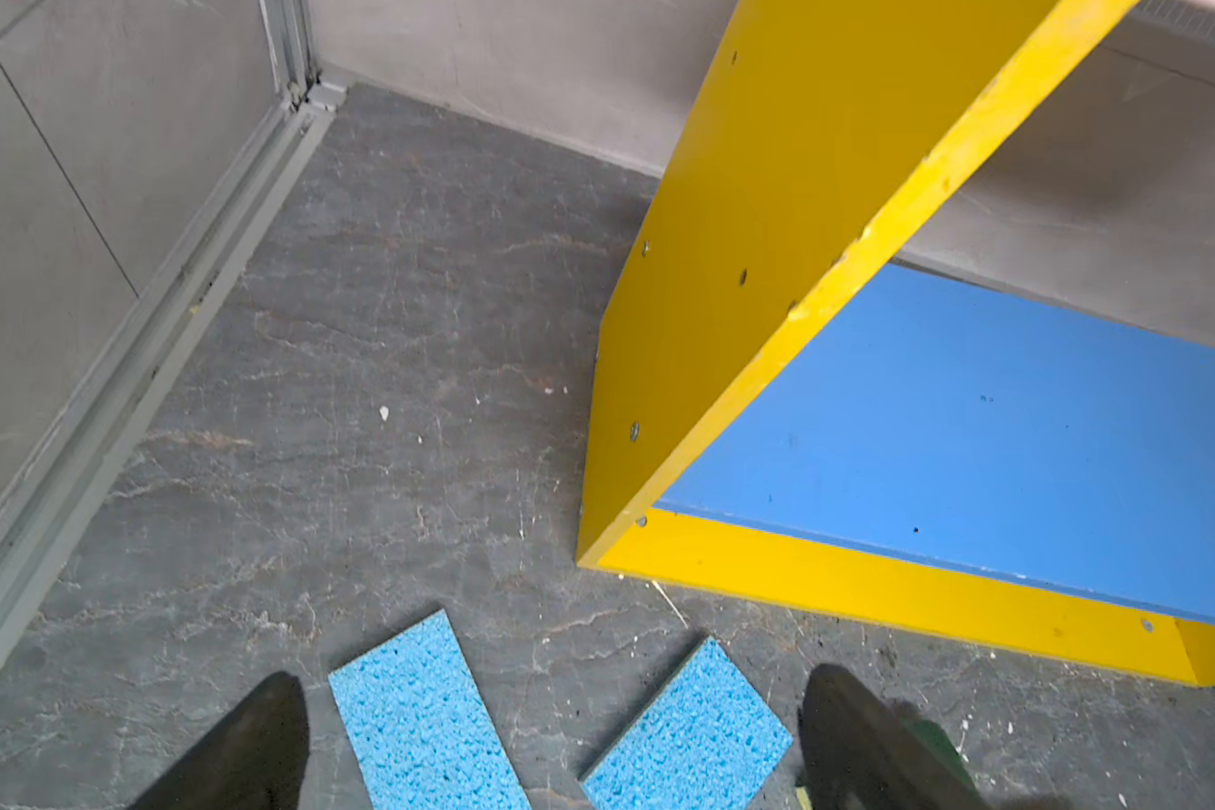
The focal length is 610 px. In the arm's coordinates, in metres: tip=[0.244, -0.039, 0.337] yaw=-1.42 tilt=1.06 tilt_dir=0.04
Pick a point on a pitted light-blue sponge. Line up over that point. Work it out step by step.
Pitted light-blue sponge: at (671, 788)
Going straight down, the gripper lands at: (452, 768)
Error right in the image ≈ 0.131 m
Error up in the image ≈ -0.010 m
Image right, in the arm's axes = (cos(yaw), sin(yaw)) = (cos(-1.42), sin(-1.42)) = (0.150, -0.989)
Image up, in the arm's axes = (-sin(yaw), cos(yaw)) = (0.989, 0.150)
Move = error right · image right + error up · image up = 0.131 · (0.150, -0.989) + (-0.010) · (0.989, 0.150) = (0.010, -0.131) m
Goal = tip + move = (0.244, -0.039) + (0.010, -0.131) = (0.254, -0.170) m
Length of the move = √(0.010² + (-0.131)²) = 0.131 m
Lined up before the move (within 0.02 m)? 0.131 ≥ 0.02, so no
